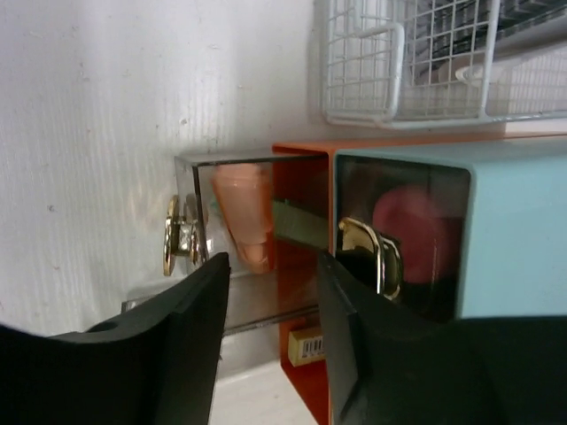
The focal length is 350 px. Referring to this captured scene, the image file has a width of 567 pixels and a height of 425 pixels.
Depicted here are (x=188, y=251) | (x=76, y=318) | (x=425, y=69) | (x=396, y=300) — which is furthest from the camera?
(x=425, y=69)

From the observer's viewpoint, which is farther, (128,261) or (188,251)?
(128,261)

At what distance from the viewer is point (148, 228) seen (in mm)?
202

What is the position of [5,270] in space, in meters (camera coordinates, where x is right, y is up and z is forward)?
(-0.143, -0.028, 0.177)

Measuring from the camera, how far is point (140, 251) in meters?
0.203

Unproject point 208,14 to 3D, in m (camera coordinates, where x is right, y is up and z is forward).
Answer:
(-0.042, 0.110, 0.191)

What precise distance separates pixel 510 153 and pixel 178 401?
0.393 ft

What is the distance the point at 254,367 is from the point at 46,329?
0.442 feet

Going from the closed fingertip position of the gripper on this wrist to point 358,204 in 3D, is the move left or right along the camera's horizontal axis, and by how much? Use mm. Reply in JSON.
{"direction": "right", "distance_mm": 35}

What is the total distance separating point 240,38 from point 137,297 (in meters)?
0.164

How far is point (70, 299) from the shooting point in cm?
19.3

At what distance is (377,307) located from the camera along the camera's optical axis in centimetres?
8.7

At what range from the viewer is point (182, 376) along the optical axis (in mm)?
86

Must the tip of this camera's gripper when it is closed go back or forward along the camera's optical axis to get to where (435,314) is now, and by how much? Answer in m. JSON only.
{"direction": "back", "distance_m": 0.038}

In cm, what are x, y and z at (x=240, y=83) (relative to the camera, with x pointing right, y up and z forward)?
(-2.6, 7.8, 20.6)

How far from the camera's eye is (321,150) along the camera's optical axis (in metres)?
0.163

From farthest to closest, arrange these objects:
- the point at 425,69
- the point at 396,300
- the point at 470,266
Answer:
the point at 425,69, the point at 396,300, the point at 470,266

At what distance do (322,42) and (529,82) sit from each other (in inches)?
8.39

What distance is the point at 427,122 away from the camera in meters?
0.175

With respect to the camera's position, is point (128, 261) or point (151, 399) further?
point (128, 261)

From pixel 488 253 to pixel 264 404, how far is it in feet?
0.735

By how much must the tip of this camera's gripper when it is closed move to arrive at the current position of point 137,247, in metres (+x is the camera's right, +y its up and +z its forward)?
(-0.080, 0.000, 0.053)

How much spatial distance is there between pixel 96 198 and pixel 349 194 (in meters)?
0.135

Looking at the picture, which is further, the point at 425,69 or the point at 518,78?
the point at 518,78

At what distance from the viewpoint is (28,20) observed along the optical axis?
6.31 inches

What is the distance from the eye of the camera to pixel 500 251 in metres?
0.103

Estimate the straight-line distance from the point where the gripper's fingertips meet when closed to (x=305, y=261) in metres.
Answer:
0.098
